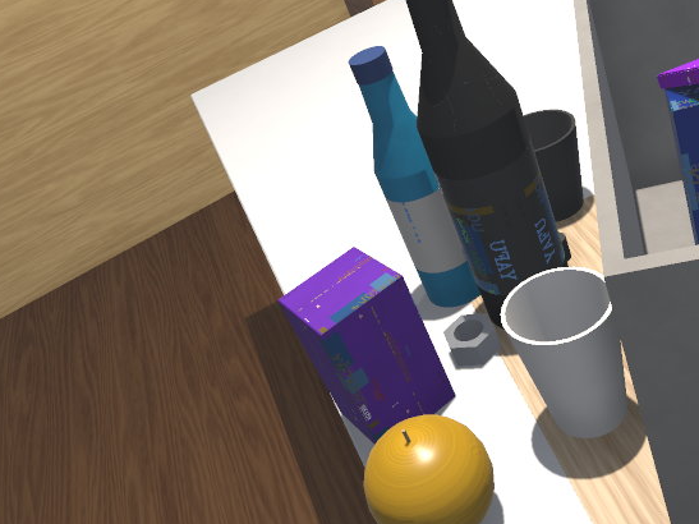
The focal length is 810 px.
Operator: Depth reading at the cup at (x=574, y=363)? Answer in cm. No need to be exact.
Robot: 49
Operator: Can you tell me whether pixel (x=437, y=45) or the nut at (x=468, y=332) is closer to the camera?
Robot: pixel (x=437, y=45)
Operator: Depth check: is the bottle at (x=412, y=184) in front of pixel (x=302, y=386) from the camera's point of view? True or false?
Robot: True
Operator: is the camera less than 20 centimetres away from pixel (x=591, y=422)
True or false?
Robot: False
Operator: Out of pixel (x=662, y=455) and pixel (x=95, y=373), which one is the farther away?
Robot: pixel (x=95, y=373)
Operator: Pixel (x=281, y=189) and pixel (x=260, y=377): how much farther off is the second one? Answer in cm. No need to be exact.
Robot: 102
